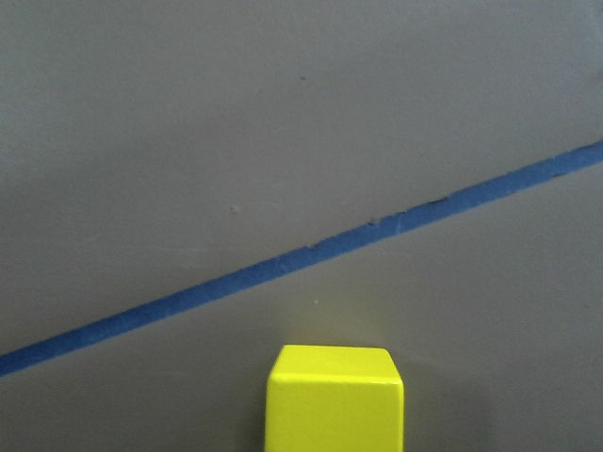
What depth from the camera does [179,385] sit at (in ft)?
0.678

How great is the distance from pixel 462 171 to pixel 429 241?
0.036 metres

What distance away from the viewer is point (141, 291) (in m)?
0.209

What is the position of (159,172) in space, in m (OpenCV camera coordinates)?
(-0.068, -0.027, 0.210)

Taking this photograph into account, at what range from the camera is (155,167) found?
210 millimetres

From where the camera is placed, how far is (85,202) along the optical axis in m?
0.211

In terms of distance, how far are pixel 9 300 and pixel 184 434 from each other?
4.17 inches

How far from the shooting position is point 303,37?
0.685 ft

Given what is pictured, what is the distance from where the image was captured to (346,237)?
205 millimetres

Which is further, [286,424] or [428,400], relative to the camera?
[428,400]

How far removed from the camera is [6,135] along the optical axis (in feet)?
0.700

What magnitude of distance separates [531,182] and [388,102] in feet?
0.249

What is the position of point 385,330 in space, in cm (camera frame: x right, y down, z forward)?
(3.9, 4.7, 20.4)

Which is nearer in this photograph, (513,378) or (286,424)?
(286,424)

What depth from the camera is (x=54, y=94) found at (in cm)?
21.3

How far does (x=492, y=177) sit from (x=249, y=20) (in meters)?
0.137

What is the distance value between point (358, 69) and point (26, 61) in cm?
16.2

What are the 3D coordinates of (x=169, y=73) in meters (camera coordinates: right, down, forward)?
(-0.064, -0.075, 0.211)

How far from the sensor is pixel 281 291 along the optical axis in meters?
0.206

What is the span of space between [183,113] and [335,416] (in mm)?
150
